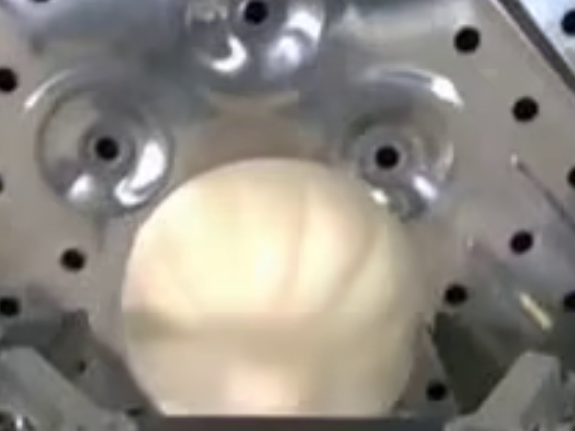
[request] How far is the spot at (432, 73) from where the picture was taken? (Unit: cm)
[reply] The depth is 23.3 cm.
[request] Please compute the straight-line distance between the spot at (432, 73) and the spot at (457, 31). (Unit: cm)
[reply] They're about 1.2 cm apart.
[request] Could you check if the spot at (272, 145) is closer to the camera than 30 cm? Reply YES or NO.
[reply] YES
